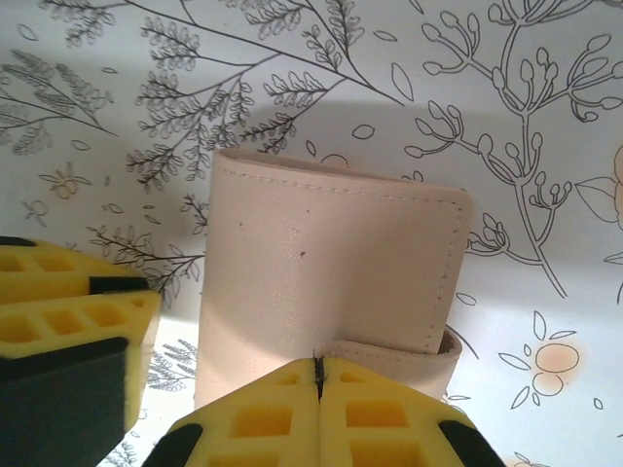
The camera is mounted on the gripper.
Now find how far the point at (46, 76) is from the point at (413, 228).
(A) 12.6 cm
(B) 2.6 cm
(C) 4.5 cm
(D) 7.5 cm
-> A
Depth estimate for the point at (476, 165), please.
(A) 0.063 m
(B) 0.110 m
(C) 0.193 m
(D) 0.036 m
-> B
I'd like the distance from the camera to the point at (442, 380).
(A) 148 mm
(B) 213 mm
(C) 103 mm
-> C
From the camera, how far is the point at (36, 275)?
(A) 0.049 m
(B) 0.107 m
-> B
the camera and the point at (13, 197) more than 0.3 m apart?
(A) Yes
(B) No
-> B
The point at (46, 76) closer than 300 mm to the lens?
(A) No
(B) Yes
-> B
